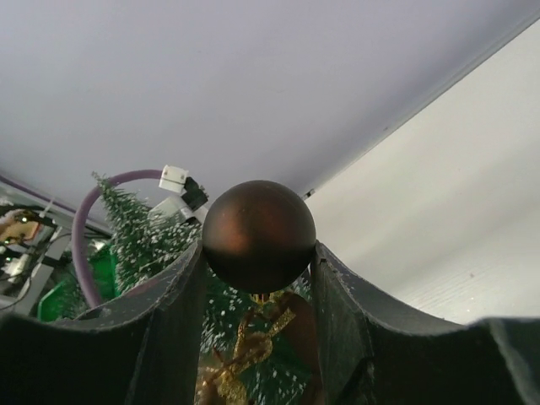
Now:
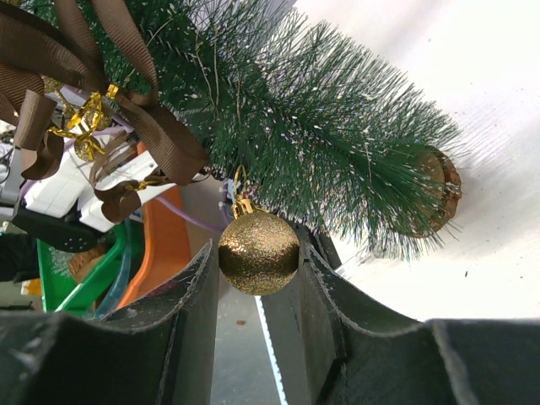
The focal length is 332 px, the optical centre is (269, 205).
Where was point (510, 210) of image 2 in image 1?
out of view
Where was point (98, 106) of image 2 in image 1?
moved
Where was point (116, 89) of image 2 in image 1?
moved
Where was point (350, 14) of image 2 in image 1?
[390, 212]
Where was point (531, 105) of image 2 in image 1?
out of view
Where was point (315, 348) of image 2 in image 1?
on the gripper
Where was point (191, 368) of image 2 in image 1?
on the gripper
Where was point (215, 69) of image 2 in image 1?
moved
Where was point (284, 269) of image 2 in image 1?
moved
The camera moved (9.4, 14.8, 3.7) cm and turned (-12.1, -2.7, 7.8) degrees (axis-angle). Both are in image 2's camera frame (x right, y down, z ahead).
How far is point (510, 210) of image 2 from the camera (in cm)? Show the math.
Match in image 1: out of view, so can't triangulate
Depth ≈ 27.6 cm
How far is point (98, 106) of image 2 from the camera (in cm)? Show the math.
Match in image 1: it moved, so can't triangulate
Depth ≈ 14.6 cm
